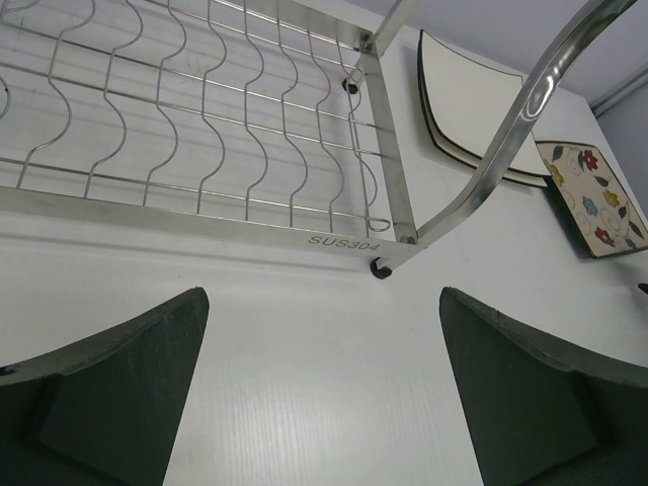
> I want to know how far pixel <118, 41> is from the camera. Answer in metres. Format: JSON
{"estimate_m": 0.391}
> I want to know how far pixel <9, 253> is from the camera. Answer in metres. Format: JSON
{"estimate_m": 0.282}
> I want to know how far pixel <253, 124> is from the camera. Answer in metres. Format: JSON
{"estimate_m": 0.423}
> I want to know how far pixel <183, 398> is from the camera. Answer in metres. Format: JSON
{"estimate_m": 0.126}
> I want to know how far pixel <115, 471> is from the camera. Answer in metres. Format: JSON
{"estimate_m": 0.086}
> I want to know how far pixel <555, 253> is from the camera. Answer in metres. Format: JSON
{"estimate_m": 0.559}
